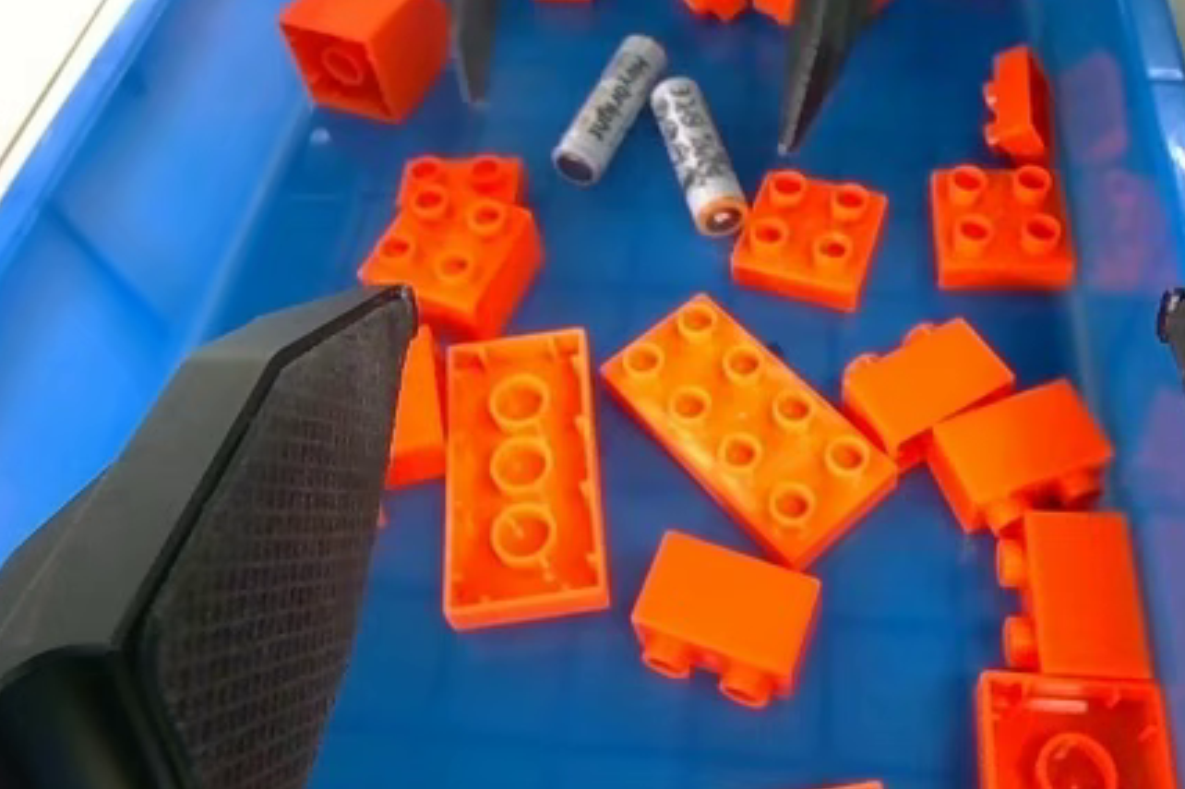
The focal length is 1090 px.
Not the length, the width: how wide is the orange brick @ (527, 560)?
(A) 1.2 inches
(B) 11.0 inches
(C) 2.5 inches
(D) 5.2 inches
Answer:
A
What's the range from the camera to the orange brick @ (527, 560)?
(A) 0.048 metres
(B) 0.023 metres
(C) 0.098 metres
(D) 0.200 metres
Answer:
D
